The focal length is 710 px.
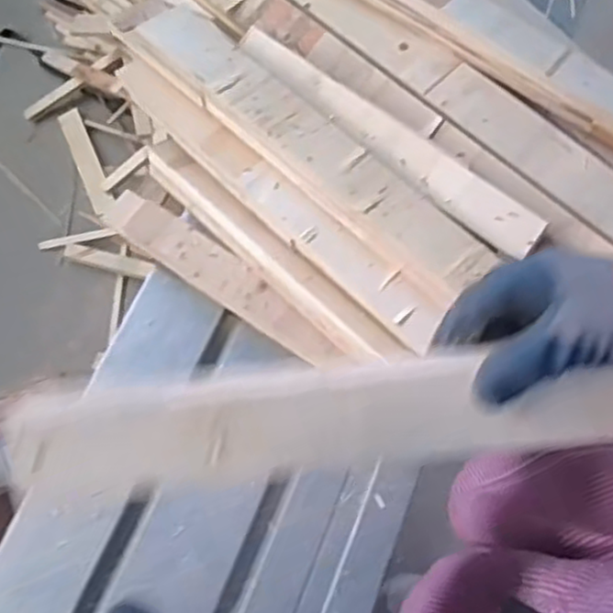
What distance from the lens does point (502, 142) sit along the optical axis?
611 mm

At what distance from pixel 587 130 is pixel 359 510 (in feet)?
1.293

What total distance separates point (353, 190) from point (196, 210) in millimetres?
172

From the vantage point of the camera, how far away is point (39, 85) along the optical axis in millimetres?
1746

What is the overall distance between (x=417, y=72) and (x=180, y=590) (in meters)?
0.493

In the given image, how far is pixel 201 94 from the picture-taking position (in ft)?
2.088

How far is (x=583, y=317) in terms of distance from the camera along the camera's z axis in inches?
13.82

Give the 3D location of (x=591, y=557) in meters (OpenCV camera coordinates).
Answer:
(0.269, 0.231, 0.641)

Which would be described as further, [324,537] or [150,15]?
[150,15]

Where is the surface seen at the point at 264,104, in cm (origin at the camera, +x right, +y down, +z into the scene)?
(-3.2, -17.8, 61.4)

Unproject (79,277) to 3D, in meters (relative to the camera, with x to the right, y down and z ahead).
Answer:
(-0.462, -0.069, 1.565)

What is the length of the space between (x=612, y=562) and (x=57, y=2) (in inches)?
69.65

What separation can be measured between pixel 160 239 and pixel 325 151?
0.182 metres

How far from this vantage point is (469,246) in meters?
0.555

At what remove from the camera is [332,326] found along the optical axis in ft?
1.982

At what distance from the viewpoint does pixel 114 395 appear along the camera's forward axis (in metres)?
0.669

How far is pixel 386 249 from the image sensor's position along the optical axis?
0.567 m

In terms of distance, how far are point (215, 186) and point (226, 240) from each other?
51mm

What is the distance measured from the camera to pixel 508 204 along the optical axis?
0.562 meters
